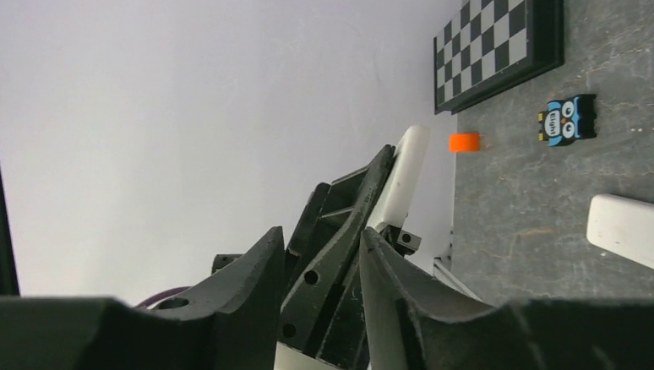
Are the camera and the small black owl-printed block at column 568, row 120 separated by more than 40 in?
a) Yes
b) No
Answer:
b)
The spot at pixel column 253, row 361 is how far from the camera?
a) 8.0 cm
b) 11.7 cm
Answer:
a)
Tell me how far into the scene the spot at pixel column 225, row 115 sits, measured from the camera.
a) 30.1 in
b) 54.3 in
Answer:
a)
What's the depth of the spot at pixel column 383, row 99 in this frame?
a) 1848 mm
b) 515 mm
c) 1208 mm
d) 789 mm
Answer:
d)
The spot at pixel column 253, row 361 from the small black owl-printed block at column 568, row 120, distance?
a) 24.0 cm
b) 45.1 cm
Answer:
b)
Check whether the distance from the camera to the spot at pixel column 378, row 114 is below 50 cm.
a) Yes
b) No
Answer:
b)
